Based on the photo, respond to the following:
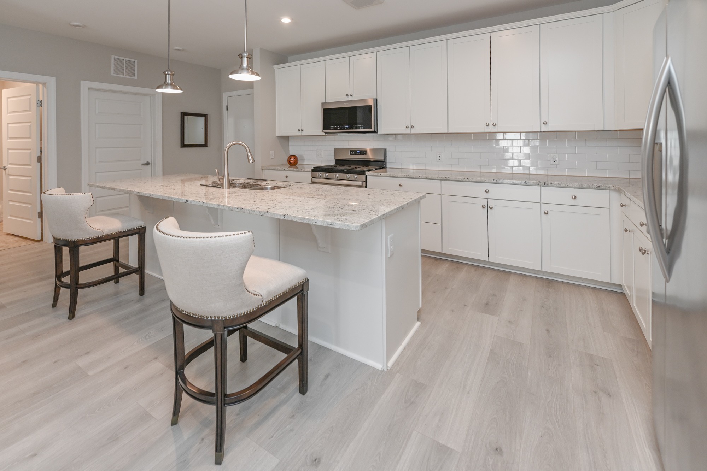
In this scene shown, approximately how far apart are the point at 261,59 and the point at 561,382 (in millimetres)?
4779

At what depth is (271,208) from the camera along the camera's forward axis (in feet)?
5.89

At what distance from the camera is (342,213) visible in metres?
1.68

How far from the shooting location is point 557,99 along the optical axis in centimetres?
330

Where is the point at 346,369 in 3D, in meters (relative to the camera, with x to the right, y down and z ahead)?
(-0.03, 0.70, 1.98)

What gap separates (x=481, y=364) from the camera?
2.01 m

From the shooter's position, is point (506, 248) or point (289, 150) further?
point (289, 150)

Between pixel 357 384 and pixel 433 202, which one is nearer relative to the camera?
pixel 357 384

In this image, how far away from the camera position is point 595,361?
79.3 inches

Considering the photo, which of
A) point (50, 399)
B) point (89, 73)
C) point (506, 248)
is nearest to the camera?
point (50, 399)

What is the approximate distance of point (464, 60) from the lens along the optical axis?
370 centimetres

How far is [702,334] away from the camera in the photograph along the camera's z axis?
89cm

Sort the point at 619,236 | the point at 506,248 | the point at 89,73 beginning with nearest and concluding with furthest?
the point at 619,236, the point at 506,248, the point at 89,73

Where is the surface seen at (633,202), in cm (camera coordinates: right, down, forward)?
(169, -20, 229)

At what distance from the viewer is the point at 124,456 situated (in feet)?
4.65

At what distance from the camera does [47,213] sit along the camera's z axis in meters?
2.48

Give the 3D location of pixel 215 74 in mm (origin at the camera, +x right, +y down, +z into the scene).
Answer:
(-2217, -2577, 6062)

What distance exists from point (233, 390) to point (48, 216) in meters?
1.79

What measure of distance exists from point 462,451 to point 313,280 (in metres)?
1.12

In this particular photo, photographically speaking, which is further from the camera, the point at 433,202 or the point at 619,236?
the point at 433,202

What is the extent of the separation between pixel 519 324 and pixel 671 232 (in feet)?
4.95

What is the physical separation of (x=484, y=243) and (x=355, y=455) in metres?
2.56

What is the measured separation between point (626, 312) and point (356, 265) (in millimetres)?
1999
